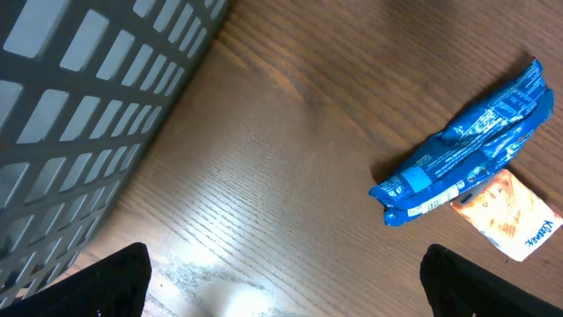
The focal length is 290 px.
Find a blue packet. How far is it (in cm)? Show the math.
Position in the image: (462, 155)
Endpoints: (449, 125), (488, 176)
Span in pixels = √((488 - 449)² + (176 - 125)²) = 64 px
Physical span ≈ 5.6 cm
Depth = focal length · physical span / span in pixels = 290 · 5.6 / 64 = 25.4 cm
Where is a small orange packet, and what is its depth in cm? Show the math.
Position in the image: (503, 208)
Endpoints: (477, 186), (541, 243)
Span in pixels = √((541 - 477)² + (243 - 186)²) = 86 px
Physical span ≈ 7.7 cm
Depth = focal length · physical span / span in pixels = 290 · 7.7 / 86 = 26.0 cm
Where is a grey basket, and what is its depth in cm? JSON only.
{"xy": [100, 56], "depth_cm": 13.2}
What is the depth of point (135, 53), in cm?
15.9
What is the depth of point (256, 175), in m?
0.287
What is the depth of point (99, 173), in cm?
20.1
